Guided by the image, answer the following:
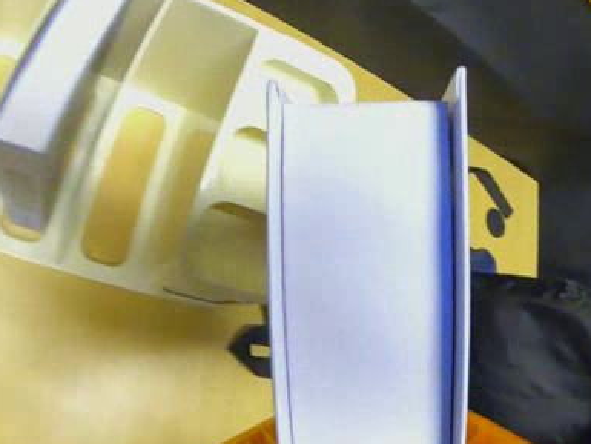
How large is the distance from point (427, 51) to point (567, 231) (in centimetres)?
46.3

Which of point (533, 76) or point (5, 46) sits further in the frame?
point (533, 76)

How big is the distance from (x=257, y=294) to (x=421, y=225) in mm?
309

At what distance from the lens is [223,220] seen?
37.6 cm

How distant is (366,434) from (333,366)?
19 mm

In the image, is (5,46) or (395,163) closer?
(395,163)

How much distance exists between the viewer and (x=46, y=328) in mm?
401

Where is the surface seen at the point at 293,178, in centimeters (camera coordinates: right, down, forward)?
(0.0, -1.0, 9.8)

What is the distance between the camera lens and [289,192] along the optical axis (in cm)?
9.9

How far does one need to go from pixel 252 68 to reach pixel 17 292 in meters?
0.308

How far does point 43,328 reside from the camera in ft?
1.312

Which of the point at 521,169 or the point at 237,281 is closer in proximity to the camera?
the point at 237,281

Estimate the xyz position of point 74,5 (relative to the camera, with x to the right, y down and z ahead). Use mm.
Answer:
(-143, -146, 250)

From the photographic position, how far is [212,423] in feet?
1.513

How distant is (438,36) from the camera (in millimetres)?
559

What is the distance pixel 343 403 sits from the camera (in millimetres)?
96

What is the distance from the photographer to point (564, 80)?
0.561m

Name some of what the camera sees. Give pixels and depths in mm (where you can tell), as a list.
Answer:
- bookshelf (77,111)
- white book (369,326): 96 mm
